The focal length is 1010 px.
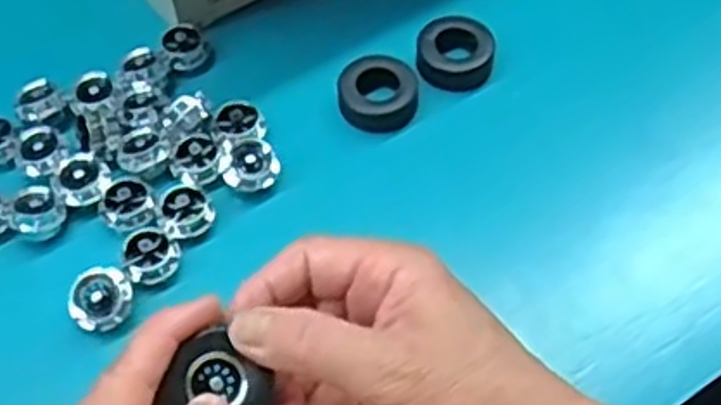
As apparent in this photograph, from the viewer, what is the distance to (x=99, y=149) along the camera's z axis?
18.00 inches

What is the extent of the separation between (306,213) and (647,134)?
0.171 metres

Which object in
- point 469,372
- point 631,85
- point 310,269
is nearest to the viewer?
point 469,372

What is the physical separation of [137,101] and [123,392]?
189 millimetres

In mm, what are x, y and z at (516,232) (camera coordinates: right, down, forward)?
(70, 14, 452)

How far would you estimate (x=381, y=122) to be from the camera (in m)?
0.477

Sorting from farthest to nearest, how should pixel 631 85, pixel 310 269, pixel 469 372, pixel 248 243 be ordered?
pixel 631 85 > pixel 248 243 > pixel 310 269 > pixel 469 372

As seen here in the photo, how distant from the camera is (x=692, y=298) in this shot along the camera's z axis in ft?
1.377

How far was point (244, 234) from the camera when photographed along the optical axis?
0.450 meters

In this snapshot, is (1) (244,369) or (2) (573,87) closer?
(1) (244,369)

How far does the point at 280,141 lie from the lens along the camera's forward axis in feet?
1.572

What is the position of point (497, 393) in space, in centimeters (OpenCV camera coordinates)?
(4.5, 6.3, 33.2)

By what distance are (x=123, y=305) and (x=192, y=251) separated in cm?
4.3

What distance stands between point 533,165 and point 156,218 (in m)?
0.178

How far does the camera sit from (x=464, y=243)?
449mm

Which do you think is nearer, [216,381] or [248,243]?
[216,381]

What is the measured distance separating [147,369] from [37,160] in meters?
0.169

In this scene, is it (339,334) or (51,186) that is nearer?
(339,334)

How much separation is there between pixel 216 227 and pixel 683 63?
0.255m

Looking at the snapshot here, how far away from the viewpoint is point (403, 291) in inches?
13.68

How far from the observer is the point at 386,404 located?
0.327 metres

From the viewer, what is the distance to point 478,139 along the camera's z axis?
483mm

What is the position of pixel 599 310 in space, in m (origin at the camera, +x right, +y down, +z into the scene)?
(0.100, 0.045, 0.422)
